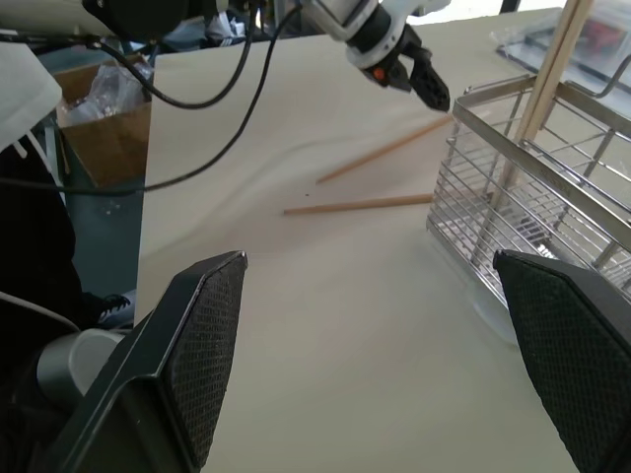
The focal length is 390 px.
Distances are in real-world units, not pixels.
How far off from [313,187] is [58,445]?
0.386 m

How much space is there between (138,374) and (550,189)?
0.790 ft

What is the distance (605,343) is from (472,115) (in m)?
0.240

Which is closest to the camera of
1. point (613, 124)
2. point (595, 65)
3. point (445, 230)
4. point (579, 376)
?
point (579, 376)

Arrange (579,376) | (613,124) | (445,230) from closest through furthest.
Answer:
(579,376)
(613,124)
(445,230)

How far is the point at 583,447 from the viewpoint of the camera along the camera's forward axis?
66mm

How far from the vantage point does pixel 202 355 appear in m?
0.069

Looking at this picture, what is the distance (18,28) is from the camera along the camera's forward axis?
301mm

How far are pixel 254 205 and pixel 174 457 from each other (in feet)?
1.155

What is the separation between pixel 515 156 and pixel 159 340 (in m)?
0.245

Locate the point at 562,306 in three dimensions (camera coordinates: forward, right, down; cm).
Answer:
(7.2, 4.7, 1.3)

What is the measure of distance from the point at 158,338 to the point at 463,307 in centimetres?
30.0

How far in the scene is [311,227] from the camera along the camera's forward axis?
0.385 meters

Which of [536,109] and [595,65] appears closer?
[536,109]

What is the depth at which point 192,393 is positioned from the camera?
0.210 ft

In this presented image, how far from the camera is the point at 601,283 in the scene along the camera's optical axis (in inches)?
2.80

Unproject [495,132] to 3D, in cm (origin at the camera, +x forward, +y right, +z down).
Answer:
(25.3, 12.1, -6.8)

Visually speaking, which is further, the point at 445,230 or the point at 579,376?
the point at 445,230

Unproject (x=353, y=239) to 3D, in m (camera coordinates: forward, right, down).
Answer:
(0.372, 0.040, 0.003)

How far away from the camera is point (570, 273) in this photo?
75mm

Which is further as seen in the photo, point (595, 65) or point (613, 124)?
point (595, 65)

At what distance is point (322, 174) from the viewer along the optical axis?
0.438m

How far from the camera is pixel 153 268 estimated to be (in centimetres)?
35.9
